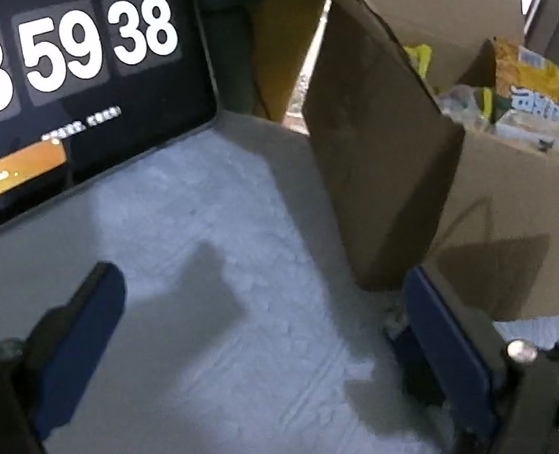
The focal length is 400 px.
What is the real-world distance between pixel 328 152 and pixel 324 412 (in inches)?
8.13

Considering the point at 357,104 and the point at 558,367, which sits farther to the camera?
the point at 357,104

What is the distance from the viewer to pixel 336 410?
0.198m

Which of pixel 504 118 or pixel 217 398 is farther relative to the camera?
pixel 504 118

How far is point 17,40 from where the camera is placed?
0.589 feet

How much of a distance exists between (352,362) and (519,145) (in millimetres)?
151

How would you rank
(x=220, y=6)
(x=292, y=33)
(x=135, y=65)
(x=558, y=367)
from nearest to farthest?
(x=558, y=367)
(x=135, y=65)
(x=220, y=6)
(x=292, y=33)

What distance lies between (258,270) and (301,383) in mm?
77

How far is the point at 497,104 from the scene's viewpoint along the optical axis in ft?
1.111

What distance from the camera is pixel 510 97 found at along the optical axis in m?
0.337

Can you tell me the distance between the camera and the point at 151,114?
0.272 metres

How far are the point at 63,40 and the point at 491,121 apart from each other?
364 millimetres

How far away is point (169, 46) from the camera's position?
0.270 meters

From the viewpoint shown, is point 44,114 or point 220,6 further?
point 220,6

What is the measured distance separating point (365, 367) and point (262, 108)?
300 millimetres

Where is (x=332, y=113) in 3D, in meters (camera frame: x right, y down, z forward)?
(0.044, -0.093, 0.322)

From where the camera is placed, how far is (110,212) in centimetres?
24.2

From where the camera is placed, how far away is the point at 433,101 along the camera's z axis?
17.7cm

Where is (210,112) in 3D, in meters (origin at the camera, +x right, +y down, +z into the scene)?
(-0.056, -0.093, 0.316)

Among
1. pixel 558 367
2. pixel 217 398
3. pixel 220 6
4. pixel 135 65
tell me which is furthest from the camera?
pixel 220 6

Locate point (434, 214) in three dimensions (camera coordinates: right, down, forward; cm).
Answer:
(7.8, -0.5, 19.4)

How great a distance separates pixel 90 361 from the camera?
8.9 centimetres

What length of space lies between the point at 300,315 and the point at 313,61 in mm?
275
